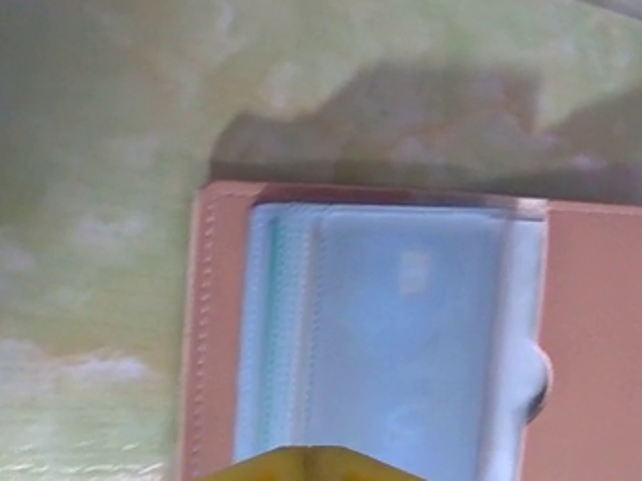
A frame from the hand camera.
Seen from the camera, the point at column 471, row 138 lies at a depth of 0.202 m.
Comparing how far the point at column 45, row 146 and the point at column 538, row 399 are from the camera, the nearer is the point at column 45, row 146.
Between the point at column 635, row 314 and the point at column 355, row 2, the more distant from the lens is the point at column 635, row 314.
